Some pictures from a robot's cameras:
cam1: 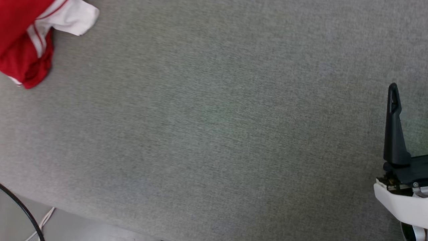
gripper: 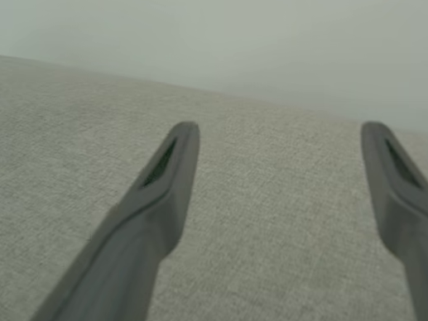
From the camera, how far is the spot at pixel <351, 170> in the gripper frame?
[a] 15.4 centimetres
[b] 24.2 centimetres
[b]
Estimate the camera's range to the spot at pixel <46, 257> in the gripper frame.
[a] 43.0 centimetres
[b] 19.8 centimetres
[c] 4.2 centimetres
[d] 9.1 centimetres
[b]
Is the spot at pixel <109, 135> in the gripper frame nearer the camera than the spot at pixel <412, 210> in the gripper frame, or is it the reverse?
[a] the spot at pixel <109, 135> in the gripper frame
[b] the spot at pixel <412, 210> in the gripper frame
[b]
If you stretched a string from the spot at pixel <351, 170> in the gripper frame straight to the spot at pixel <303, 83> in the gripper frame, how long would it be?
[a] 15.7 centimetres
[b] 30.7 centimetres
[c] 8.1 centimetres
[b]
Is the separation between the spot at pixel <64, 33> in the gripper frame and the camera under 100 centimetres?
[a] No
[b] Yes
[b]
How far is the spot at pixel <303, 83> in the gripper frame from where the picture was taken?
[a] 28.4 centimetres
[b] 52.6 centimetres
[b]
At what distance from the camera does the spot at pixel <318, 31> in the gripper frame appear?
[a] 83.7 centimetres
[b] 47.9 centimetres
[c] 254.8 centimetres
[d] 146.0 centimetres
[b]
